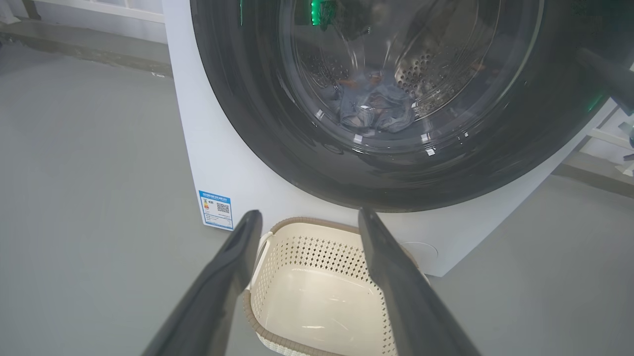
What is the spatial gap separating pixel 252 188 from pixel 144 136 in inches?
21.34

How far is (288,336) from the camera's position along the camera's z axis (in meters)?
0.432

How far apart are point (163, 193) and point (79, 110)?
0.504 m

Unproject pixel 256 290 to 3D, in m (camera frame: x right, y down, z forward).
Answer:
(-0.098, 0.190, 0.387)

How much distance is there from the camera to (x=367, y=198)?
0.375 m

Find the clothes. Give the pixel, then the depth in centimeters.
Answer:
(371, 106), 40.2 centimeters

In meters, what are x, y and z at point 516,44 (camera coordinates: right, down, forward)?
(0.224, -0.145, 0.262)

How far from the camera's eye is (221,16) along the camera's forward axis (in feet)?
0.869

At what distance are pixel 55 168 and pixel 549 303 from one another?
1300mm

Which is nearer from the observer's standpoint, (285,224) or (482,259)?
(285,224)

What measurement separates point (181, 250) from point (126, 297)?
0.121 metres

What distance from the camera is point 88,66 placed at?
0.972 metres

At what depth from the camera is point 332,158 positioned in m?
0.362

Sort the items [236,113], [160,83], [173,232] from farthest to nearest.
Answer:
[160,83] > [173,232] > [236,113]

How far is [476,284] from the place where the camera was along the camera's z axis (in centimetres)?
57.3

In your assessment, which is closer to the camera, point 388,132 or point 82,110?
point 388,132

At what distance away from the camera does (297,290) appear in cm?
50.1

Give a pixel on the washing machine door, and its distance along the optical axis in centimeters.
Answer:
(257, 99), 32.5 centimeters

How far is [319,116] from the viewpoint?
1.224ft
